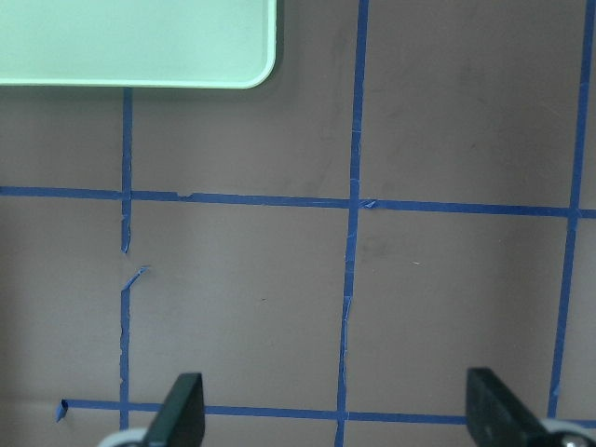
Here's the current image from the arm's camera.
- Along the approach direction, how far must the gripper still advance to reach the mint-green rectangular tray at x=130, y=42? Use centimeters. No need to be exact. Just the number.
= 31
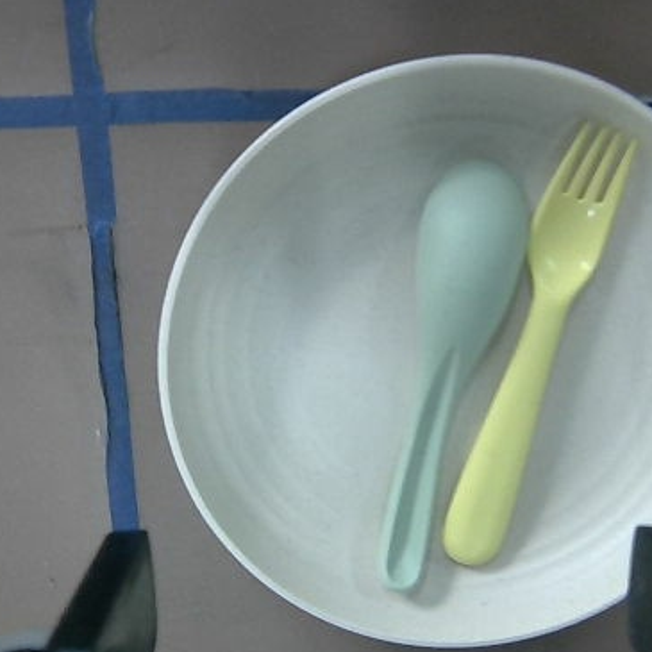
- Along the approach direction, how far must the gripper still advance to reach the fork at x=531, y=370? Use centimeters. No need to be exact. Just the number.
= 13
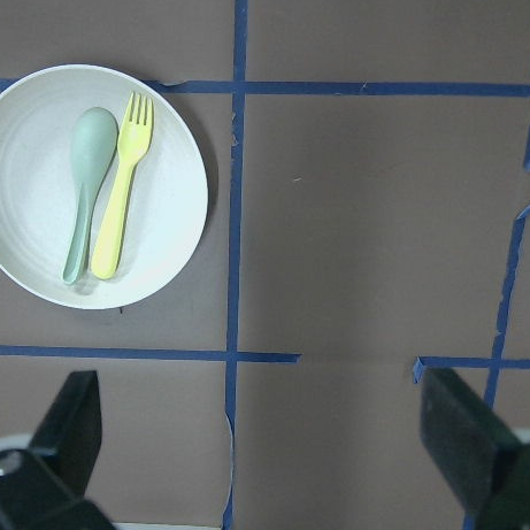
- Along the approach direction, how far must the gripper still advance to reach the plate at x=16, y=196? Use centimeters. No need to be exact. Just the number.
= 31
